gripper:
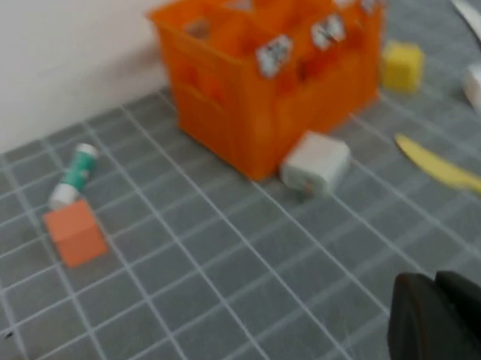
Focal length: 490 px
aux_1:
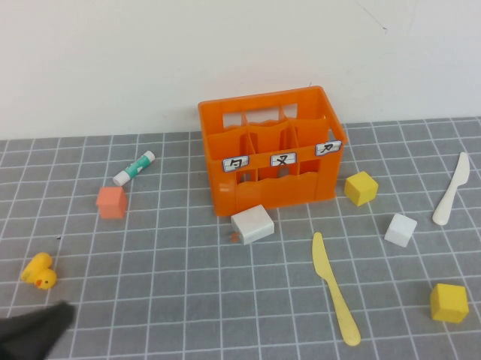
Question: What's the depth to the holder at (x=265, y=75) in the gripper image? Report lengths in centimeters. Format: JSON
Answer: {"result_cm": 42.0}

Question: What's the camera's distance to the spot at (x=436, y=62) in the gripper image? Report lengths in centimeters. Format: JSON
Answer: {"result_cm": 59.5}

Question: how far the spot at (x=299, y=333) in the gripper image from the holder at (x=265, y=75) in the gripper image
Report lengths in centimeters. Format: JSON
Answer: {"result_cm": 21.4}

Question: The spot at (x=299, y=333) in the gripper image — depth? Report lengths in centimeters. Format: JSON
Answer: {"result_cm": 36.8}

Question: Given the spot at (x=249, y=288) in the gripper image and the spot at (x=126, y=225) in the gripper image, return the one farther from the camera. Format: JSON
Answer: {"result": "spot at (x=126, y=225) in the gripper image"}

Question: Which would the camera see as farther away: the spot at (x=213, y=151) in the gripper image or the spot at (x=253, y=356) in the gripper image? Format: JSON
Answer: {"result": "spot at (x=213, y=151) in the gripper image"}

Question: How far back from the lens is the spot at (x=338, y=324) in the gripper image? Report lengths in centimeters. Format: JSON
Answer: {"result_cm": 37.1}

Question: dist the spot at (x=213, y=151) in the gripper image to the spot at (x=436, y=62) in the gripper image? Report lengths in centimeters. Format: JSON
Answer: {"result_cm": 29.7}

